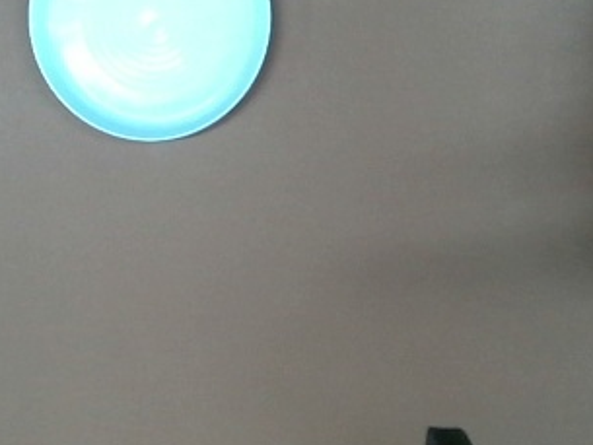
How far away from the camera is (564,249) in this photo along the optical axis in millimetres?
609

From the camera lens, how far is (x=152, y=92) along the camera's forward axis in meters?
0.577

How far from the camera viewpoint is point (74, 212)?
23.54 inches

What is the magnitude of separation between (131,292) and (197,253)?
0.063 meters

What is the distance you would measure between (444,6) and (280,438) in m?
0.369

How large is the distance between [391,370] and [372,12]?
11.22 inches

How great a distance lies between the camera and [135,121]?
57.6 cm

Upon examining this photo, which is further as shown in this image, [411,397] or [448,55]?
[411,397]

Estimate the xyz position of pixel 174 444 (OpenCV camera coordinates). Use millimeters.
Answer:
(-102, 184, 631)

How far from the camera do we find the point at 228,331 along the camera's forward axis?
61.6 centimetres

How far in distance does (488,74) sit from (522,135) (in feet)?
0.176

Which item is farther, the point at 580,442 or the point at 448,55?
the point at 580,442

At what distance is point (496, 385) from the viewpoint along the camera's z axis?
0.626 m

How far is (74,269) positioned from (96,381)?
96 mm

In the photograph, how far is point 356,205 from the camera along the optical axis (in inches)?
23.63

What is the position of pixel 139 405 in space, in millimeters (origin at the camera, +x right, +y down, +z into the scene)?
(-131, 151, 625)

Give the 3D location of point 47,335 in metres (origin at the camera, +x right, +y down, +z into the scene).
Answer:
(-0.205, 0.093, 0.614)

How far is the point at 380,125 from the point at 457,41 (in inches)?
3.42

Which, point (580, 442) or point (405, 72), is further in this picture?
point (580, 442)

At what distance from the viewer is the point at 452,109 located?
589 millimetres

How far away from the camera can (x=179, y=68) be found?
1.884 feet
